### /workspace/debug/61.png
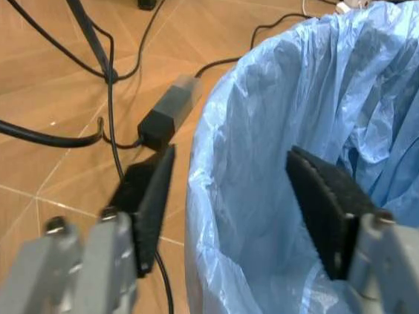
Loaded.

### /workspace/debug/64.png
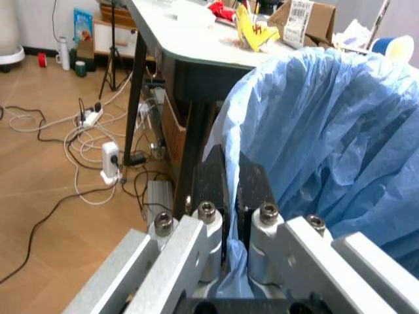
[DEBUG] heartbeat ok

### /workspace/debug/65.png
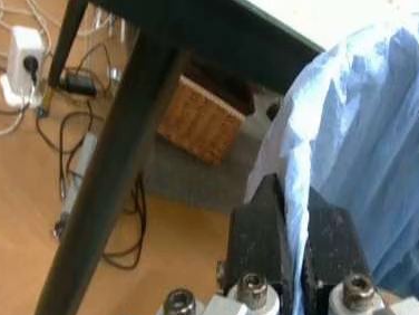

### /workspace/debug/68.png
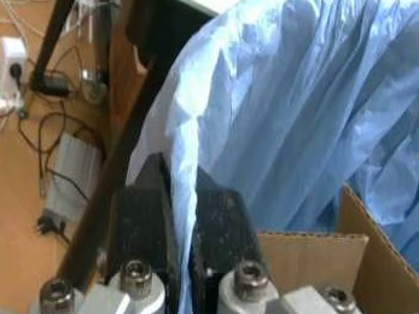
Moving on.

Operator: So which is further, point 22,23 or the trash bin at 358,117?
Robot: Point 22,23
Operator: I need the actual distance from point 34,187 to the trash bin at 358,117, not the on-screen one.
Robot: About 103.2 cm
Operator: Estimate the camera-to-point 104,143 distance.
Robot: About 129.9 cm
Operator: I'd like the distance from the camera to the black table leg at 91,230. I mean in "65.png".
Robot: About 40.1 cm
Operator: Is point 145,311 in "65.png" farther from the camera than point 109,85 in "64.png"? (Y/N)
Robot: N
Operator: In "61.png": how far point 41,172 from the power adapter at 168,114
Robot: About 23.9 cm
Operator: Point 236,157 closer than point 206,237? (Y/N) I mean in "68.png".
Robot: N
